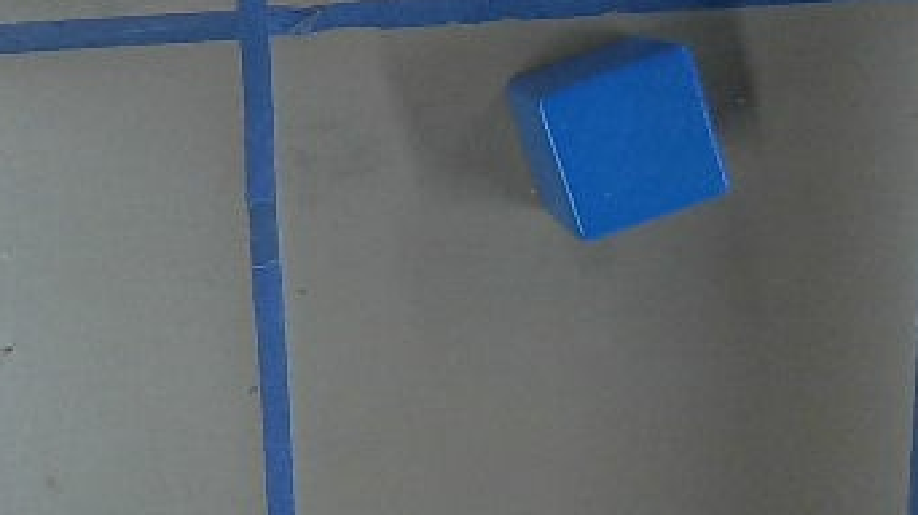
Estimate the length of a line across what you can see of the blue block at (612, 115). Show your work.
Real size ≈ 5.5 cm
Endpoints: (592, 54), (647, 219)
Size in pixels = √((647 − 592)² + (219 − 54)²) = 174 px
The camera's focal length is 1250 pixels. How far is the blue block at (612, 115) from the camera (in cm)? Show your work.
Distance = focal length × real size ÷ size in pixels = 1250 × 5.5 ÷ 174 = 39.5 cm
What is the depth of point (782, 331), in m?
0.447
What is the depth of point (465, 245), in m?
0.438
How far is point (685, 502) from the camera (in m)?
0.460
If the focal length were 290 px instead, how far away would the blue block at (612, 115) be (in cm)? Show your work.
Distance = focal length × real size ÷ size in pixels = 290 × 5.5 ÷ 174 = 9.2 cm
